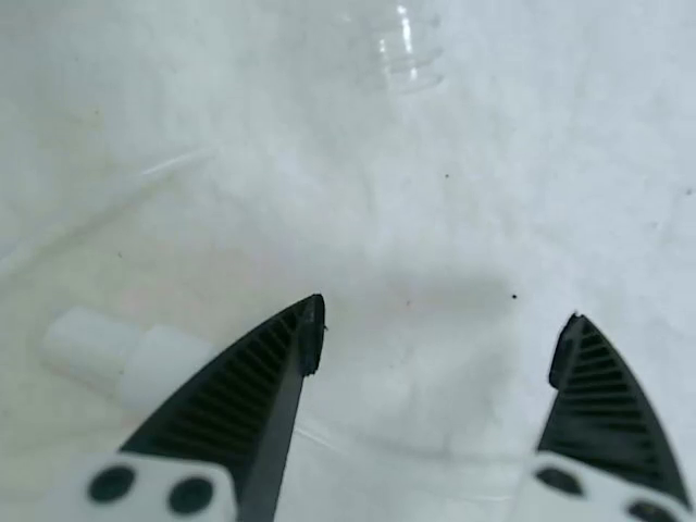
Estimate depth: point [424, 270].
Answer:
0.143m
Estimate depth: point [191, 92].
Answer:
0.137m
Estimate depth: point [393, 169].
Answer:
0.140m
